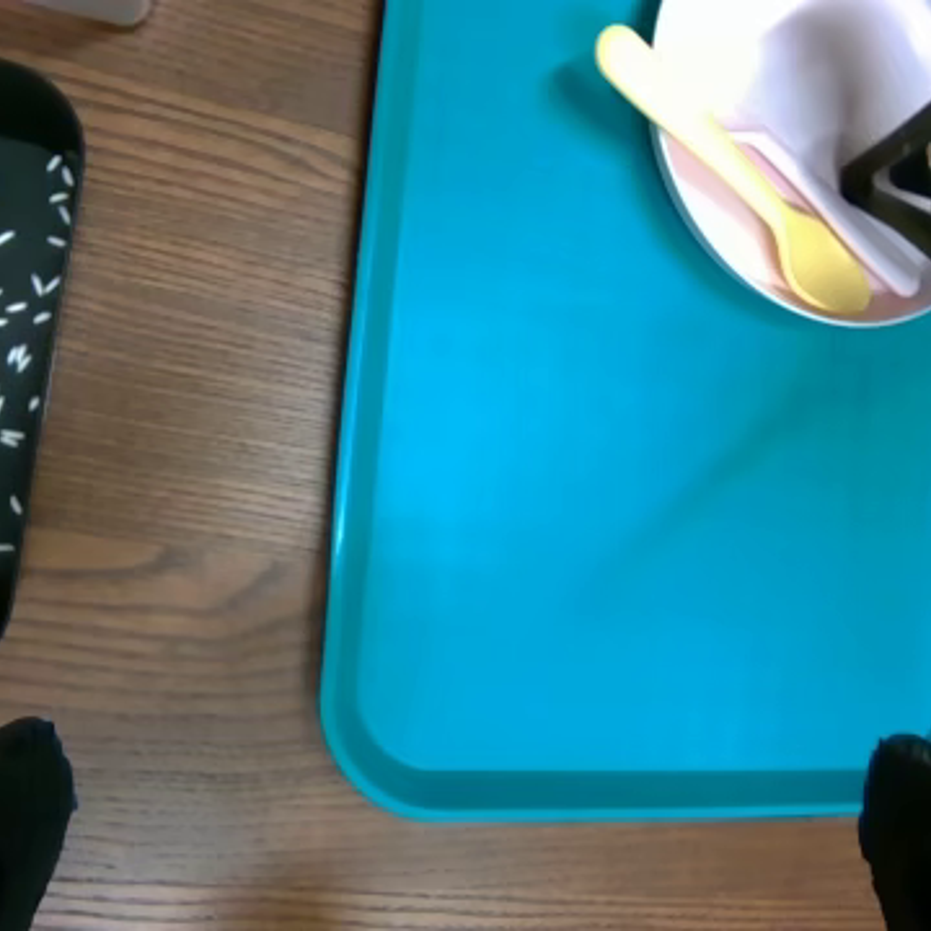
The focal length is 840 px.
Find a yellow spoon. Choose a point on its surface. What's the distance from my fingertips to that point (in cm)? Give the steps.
Where the fingertips would meet: at (460, 765), depth ≈ 9.5 cm
Yellow spoon: at (823, 275), depth ≈ 35.3 cm
Forward = object depth - fingertip depth = 35.3 - 9.5 = 25.8 cm
Right of the fingertips ≈ 15.1 cm
Down from the fingertips ≈ -11.5 cm
Distance = √(forward² + right² + down²) = √(25.8² + 15.1² + (-11.5)²) = 32.0 cm
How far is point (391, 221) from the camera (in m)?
0.314
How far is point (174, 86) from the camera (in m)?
0.297
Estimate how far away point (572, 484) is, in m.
0.338
